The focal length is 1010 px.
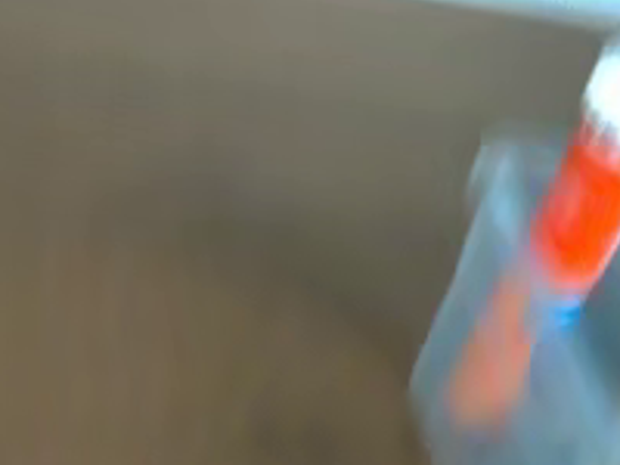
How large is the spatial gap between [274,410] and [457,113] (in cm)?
24.8

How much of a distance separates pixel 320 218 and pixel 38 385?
0.518 ft

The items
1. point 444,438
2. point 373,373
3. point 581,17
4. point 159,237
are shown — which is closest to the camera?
point 444,438

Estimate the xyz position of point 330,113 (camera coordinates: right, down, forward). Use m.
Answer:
(0.009, -0.060, 0.509)

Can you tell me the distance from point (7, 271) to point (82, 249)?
0.104 feet

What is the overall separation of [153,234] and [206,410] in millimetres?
90

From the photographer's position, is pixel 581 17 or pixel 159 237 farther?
pixel 581 17

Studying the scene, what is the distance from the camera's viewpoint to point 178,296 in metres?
0.38

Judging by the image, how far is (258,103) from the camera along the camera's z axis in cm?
50.0

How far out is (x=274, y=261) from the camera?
16.20 inches

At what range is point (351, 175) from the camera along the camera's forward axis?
47.4 cm

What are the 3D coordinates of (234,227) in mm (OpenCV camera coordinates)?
(-32, -2, 420)

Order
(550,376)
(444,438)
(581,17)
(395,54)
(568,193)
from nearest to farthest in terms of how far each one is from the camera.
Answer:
(550,376)
(568,193)
(444,438)
(395,54)
(581,17)

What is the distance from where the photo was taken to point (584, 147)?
29.9 cm

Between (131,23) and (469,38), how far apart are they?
21.4 centimetres

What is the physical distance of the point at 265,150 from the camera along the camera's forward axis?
470 mm

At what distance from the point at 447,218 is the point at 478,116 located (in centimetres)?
10.2

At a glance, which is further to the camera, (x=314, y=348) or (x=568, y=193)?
(x=314, y=348)

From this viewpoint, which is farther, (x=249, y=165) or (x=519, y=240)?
(x=249, y=165)

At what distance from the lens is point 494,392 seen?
313 millimetres

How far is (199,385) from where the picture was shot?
349mm

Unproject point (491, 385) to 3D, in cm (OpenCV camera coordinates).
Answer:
(5.5, 4.7, 31.5)

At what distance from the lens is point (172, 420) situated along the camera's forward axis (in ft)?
1.10
